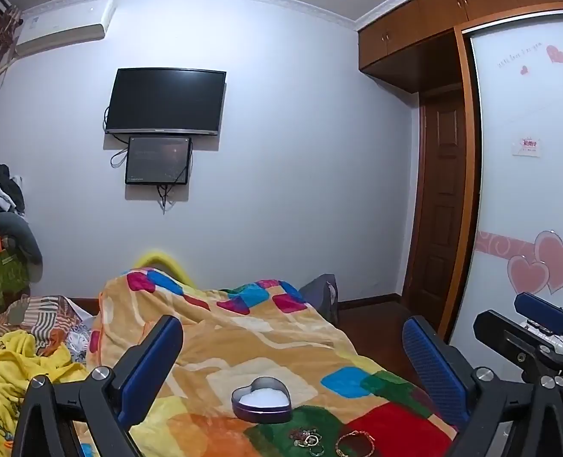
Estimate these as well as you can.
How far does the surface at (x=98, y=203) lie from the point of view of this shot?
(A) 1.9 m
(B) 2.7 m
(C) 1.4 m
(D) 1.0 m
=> C
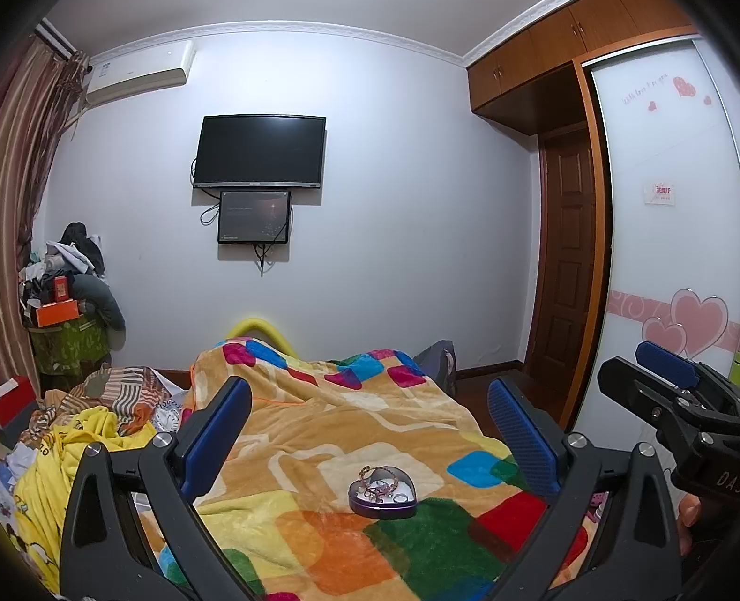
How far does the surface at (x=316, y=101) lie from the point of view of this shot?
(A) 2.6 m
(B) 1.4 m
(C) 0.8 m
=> B
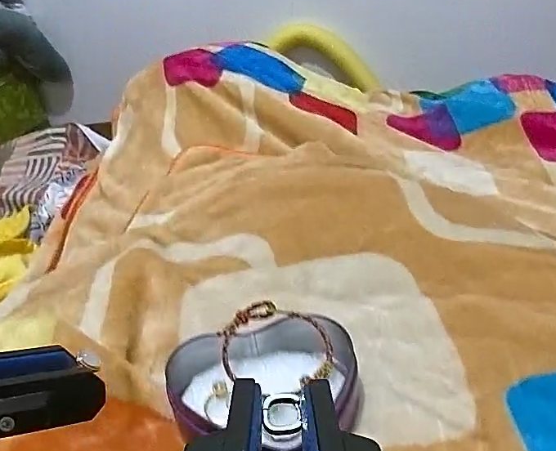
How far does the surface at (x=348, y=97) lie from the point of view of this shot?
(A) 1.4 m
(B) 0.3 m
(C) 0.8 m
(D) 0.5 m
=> C
